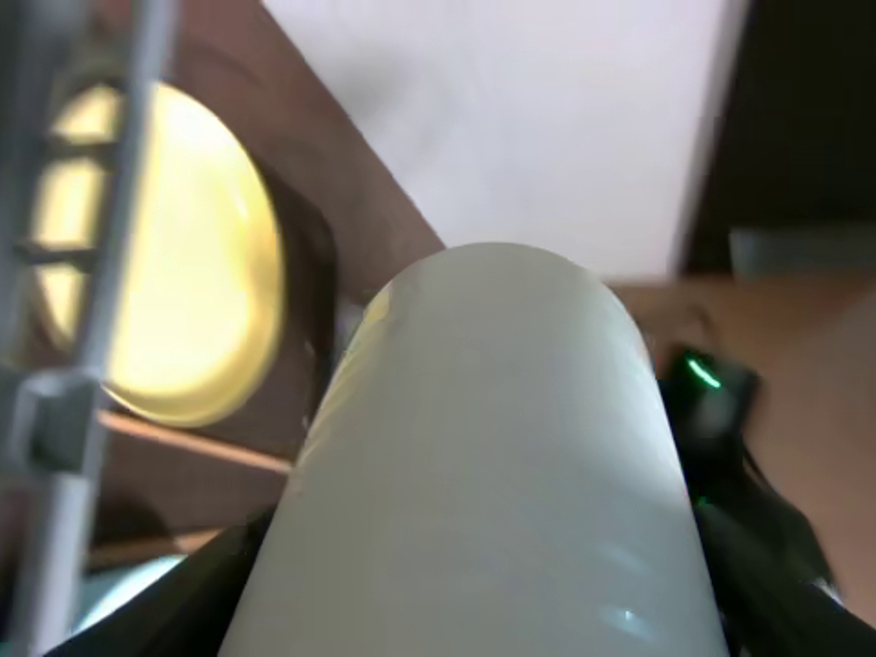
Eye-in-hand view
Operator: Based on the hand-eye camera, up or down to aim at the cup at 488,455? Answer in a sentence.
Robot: In the wrist camera frame, the gripper points at the cup at 488,455 by going up.
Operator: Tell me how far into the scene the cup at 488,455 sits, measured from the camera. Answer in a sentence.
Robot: From where the picture was taken, the cup at 488,455 is about 76 mm away.
